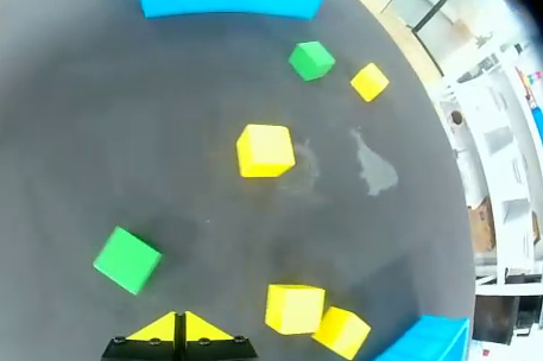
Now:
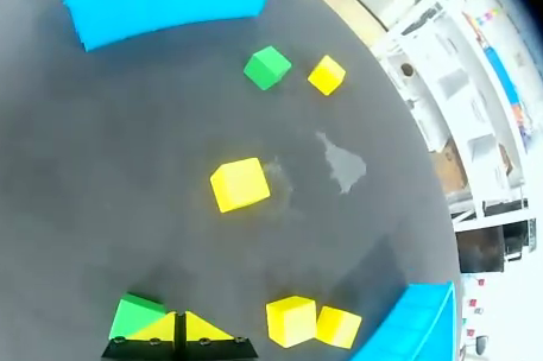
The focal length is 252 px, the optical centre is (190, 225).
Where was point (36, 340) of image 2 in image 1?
[23, 264]
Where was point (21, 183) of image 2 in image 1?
[58, 114]
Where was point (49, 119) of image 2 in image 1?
[98, 66]
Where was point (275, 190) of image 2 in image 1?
[300, 169]
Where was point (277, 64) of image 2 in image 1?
[321, 57]
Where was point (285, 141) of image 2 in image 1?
[319, 129]
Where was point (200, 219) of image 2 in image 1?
[219, 178]
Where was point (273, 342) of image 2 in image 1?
[269, 328]
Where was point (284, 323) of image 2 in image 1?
[284, 303]
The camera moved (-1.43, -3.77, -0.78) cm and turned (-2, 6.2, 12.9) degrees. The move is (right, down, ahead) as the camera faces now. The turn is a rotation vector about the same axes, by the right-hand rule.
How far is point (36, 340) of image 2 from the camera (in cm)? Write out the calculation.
In image 1: (23, 264)
Lens distortion: too large to triangulate
Depth by eye ≈ 16.1 cm
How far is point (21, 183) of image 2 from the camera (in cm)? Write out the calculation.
In image 1: (58, 114)
Lens distortion: too large to triangulate
Depth by eye ≈ 17.3 cm
